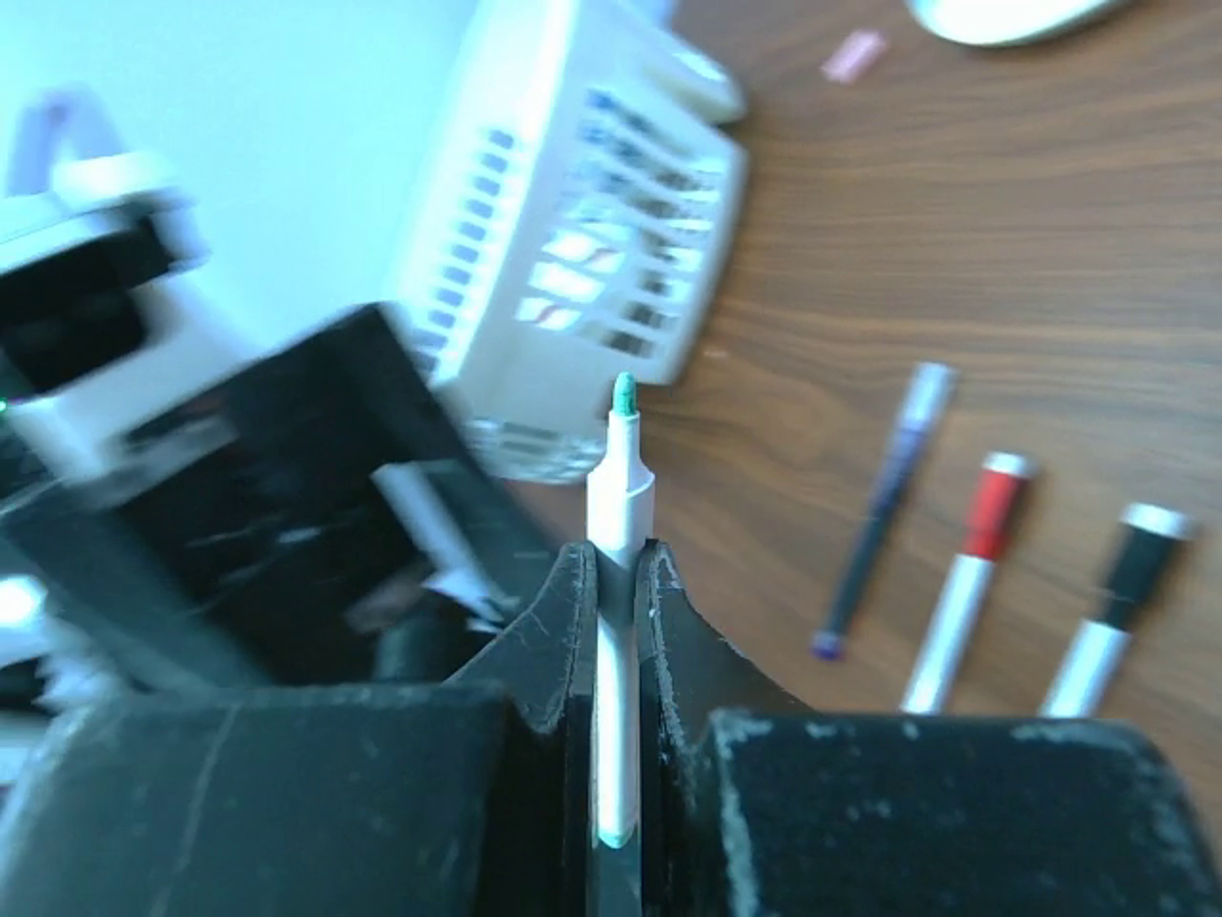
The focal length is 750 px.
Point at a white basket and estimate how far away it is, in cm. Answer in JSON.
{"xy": [573, 230], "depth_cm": 44.5}
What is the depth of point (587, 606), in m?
0.11
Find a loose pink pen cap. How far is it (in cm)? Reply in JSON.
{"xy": [854, 54], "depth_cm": 43.0}
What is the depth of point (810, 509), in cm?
38.3
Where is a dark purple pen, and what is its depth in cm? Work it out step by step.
Location: (879, 507)
Edge pixels: (828, 659), (938, 363)
Size in the image = √((938 − 828)² + (659 − 363)²) = 316 px
Real size ≈ 14.0 cm
Depth = focal length × real size ÷ size in the image = 750 × 14.0 ÷ 316 = 33.2 cm
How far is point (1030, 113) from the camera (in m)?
0.32
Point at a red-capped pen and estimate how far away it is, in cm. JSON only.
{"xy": [965, 593], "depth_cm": 28.5}
